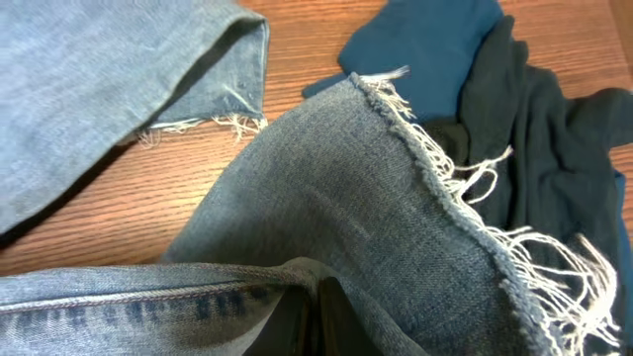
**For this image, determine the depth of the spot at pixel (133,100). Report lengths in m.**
Maybe 0.240 meters.

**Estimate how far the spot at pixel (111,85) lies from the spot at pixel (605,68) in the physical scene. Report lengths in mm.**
Roughly 492 millimeters.

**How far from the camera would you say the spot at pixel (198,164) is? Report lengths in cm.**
24.9 centimeters.

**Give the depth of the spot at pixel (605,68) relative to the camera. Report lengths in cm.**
Roughly 35.2 centimeters from the viewpoint.

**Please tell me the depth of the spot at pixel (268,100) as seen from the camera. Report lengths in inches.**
It's 10.5 inches away.

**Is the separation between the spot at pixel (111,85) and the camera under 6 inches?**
Nope

